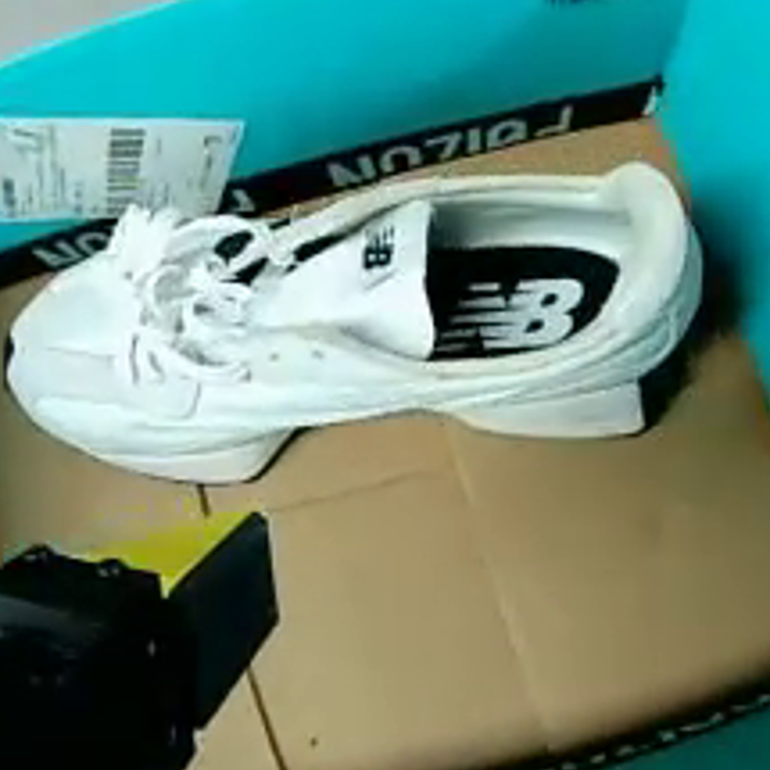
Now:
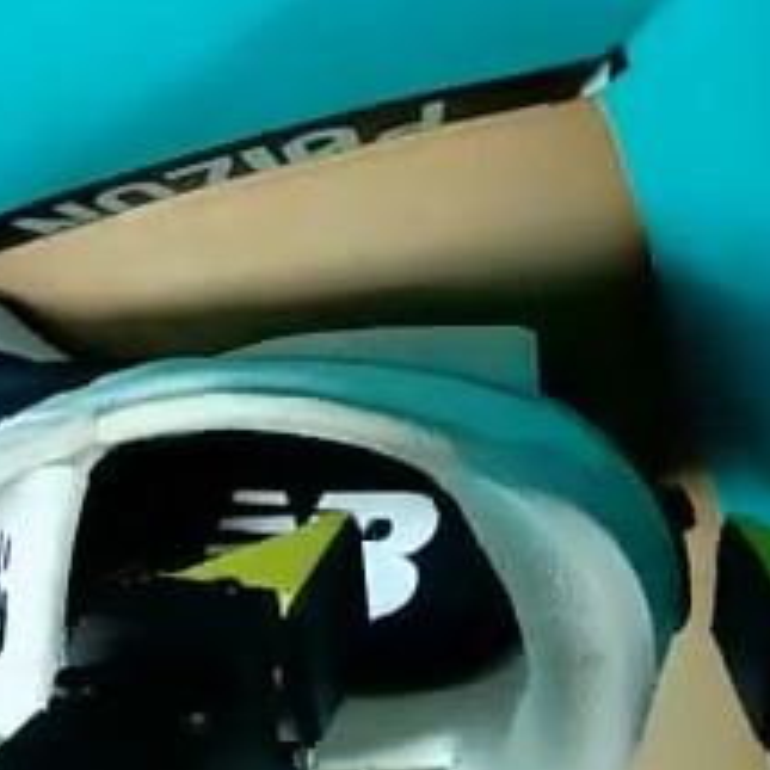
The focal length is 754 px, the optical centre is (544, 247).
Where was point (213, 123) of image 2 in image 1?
[465, 104]
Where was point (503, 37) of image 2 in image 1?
[602, 63]
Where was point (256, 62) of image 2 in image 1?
[497, 64]
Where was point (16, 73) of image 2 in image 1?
[402, 50]
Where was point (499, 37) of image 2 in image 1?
[600, 63]
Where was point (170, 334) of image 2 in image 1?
hidden
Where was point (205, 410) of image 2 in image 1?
[491, 179]
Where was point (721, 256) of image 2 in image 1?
[716, 163]
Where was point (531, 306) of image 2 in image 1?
hidden
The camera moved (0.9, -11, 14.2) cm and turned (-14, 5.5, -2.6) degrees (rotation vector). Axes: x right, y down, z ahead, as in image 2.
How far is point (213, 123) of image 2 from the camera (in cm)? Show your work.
Match in image 1: (465, 104)
Lens distortion: too large to triangulate
Depth by eye ≈ 13.9 cm
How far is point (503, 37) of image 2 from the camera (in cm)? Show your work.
Match in image 1: (602, 63)
Lens distortion: small
With the camera's turn undone = (602, 63) rotated by (14, -5.5, 2.6) degrees = (545, -147)
Disparity in y = -147 − 37 = -184 px
Pixels from centre = -147 − 247 = -394 px
Depth = (focal length × move down − pixels from centre × move ahead) / disparity = (754 × (-11) − (-394) × 14.2) / (-184) = (-8294 − (-5594.8)) / (-184) = -2699.2 / (-184) = 14.7 cm
